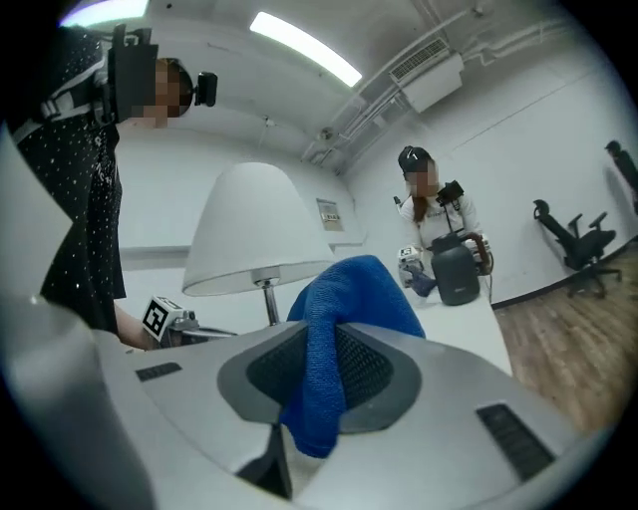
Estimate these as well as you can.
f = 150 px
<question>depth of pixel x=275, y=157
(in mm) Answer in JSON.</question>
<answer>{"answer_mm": 2120}</answer>
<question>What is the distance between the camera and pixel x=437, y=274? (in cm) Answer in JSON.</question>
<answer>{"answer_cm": 43.7}</answer>
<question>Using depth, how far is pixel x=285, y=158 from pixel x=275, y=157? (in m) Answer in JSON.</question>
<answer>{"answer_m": 0.186}</answer>
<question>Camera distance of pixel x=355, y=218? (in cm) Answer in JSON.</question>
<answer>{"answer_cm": 281.6}</answer>
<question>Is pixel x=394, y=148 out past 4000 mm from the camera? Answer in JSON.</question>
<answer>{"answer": false}</answer>
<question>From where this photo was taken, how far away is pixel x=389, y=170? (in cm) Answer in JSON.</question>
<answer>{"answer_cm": 227.4}</answer>
